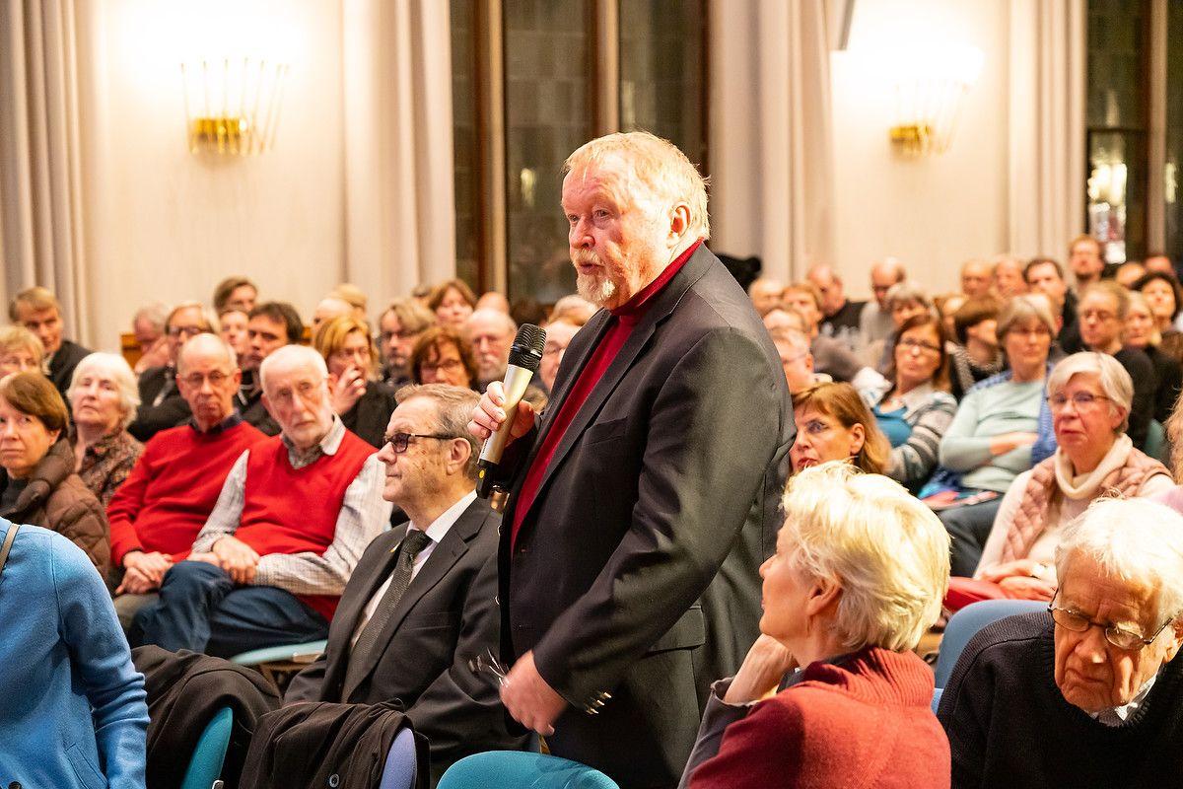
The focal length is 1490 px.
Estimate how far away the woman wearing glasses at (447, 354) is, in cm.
553.9
